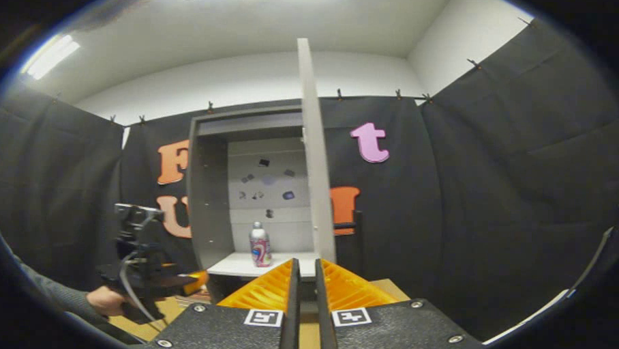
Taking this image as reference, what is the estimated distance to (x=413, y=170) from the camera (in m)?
1.05

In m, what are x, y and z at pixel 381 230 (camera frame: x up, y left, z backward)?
(-0.324, -0.378, -0.995)

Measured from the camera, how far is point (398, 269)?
94.1cm

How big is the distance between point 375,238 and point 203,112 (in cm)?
131.4

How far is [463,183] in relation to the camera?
0.92 m

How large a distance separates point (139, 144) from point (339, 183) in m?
1.30

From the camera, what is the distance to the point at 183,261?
38.89 inches

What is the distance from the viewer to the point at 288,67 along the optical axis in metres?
1.47

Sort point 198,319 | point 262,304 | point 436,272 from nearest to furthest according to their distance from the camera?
point 198,319, point 262,304, point 436,272

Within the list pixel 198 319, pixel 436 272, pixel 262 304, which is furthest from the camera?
pixel 436 272

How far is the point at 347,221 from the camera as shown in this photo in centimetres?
100.8

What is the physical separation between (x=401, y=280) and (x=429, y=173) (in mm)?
706

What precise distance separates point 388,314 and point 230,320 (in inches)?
2.62

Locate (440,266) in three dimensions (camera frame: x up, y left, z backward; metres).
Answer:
(-0.600, -0.796, -0.916)

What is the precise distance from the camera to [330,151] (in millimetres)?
1083

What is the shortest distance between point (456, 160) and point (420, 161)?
244 mm

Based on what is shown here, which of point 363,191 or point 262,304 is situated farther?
point 363,191

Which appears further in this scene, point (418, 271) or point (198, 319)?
point (418, 271)

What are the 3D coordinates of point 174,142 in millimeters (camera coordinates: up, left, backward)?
(243, 828, -1057)

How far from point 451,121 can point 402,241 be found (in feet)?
2.86

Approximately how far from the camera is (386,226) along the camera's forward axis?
3.273ft

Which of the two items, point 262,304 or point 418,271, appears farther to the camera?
point 418,271

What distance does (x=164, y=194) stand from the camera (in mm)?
1014
